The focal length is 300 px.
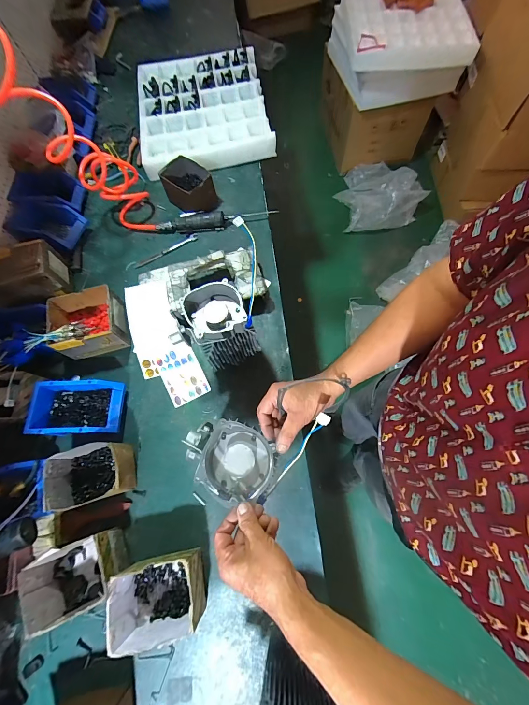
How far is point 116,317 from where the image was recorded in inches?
30.48

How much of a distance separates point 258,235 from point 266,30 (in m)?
2.118

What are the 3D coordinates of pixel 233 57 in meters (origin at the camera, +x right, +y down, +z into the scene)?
(-0.109, -1.038, 1.013)

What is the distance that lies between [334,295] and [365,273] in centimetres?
21.9

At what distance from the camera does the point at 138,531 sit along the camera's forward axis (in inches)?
25.26

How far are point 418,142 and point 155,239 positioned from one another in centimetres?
188.5

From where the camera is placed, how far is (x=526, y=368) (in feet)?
0.638

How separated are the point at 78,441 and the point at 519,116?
193.5 centimetres

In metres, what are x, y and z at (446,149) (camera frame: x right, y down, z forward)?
(1.127, -1.265, 1.810)

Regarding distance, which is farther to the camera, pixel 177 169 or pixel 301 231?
pixel 301 231

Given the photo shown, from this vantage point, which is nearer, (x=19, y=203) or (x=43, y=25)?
(x=19, y=203)

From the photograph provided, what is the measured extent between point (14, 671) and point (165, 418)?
1.670 ft

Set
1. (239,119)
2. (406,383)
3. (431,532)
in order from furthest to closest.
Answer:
(239,119) → (406,383) → (431,532)

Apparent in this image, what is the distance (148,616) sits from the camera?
59.4 cm

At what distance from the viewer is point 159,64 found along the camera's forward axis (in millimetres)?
993

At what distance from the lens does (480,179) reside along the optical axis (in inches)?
54.43

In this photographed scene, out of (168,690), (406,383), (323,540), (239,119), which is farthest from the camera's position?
(323,540)

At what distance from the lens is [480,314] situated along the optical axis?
24.7 cm

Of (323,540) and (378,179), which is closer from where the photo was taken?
(323,540)

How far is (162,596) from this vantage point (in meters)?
0.598

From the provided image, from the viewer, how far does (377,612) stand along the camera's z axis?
1.158 meters

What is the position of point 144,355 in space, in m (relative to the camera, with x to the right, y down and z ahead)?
(-0.300, 0.006, 0.749)

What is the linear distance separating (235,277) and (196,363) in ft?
0.798
